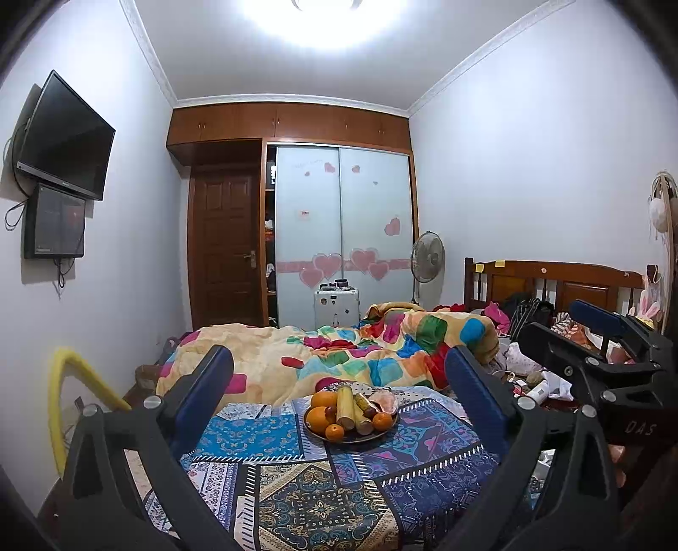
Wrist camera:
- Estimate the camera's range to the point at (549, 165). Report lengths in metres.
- 1.038 m
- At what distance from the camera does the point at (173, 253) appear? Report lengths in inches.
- 92.9 in
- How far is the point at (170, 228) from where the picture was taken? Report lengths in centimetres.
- 225.1 cm
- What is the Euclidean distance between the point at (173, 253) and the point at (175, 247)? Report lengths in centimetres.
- 8.9 cm
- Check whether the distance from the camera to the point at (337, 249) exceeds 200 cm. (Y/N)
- Y
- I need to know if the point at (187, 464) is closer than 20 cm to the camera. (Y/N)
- N
